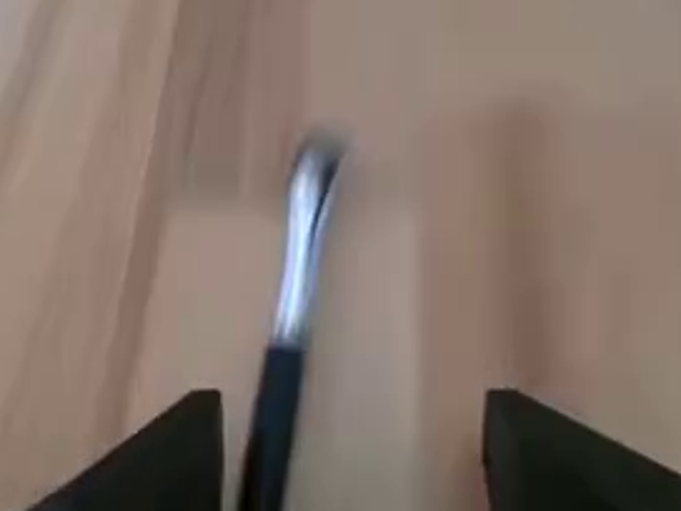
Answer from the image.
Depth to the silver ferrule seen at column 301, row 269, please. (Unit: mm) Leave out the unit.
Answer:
130
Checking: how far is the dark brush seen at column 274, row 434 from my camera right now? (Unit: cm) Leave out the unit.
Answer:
11.5
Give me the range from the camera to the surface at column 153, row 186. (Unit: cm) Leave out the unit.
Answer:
13.8
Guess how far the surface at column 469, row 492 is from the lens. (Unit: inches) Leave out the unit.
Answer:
4.5
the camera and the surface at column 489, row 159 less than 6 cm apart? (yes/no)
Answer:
No.
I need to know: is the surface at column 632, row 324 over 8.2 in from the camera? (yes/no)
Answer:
No.
